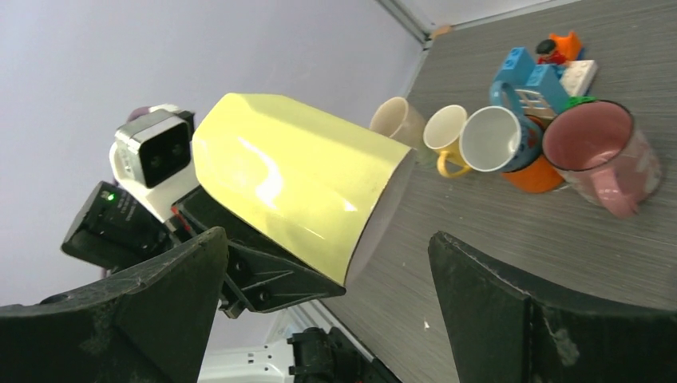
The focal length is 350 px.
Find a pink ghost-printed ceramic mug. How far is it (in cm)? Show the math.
Location: (598, 151)
Edges: (563, 112), (647, 196)
Size in pixels = sqrt((647 - 563)^2 + (196 - 112)^2) = 119 px
Physical size: about 13.6 cm
Depth = focal length * physical size / size in pixels = 350 * 13.6 / 119 = 40.0 cm
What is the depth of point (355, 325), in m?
0.69
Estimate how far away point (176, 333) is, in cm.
10.2
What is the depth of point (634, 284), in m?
0.38
